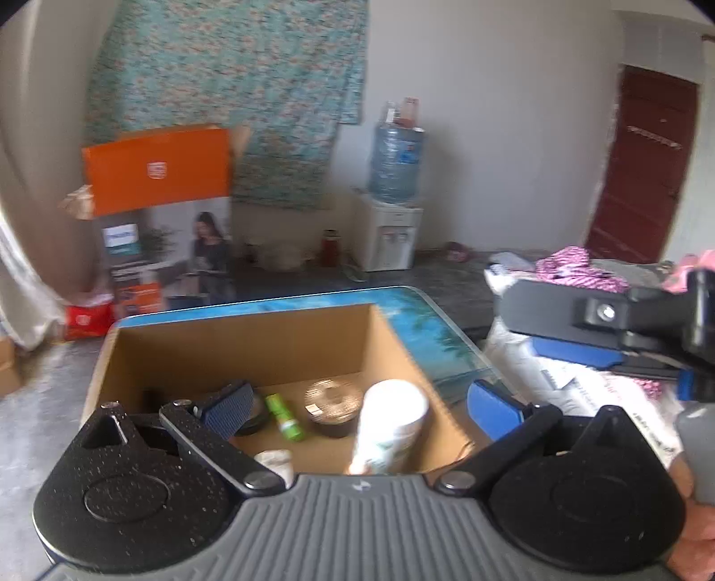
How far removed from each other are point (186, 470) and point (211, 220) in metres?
1.04

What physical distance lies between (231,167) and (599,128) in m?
2.95

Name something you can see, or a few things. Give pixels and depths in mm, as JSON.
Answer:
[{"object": "open cardboard box", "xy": [250, 340], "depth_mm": 378}]

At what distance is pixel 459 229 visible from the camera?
2.15 m

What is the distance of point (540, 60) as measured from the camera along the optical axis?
159.3 cm

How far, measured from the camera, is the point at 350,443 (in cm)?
36.3

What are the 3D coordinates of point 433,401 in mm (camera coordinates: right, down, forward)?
(68, 90, 297)

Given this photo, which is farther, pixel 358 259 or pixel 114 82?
pixel 358 259

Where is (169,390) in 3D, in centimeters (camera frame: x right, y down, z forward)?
(-24.5, 11.0, 37.1)

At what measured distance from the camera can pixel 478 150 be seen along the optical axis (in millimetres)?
1862

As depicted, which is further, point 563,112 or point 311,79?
point 563,112

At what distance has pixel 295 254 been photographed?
1746mm

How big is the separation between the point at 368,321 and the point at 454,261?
1816 mm

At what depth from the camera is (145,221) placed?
84.4 cm

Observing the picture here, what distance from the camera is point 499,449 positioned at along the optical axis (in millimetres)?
71

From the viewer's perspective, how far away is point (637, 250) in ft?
6.95

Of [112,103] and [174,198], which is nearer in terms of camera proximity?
[174,198]

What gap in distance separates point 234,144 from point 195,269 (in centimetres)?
43.2
